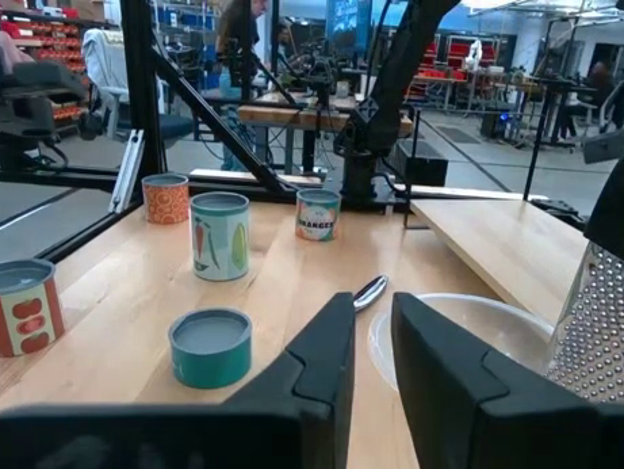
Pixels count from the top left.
Would the test x > width / 2 evaluate to true for the pink-labelled can at pixel (10,290)?
Answer: no
If the robot visits the veg can at pixel (221,209) first and then the pink-labelled can at pixel (10,290), which way does it travel between them, left or right?
Answer: left
With pixel rows counted downward from the top edge, which has the smaller row number, the veg can at pixel (221,209) or the pink-labelled can at pixel (10,290)?
Answer: the veg can
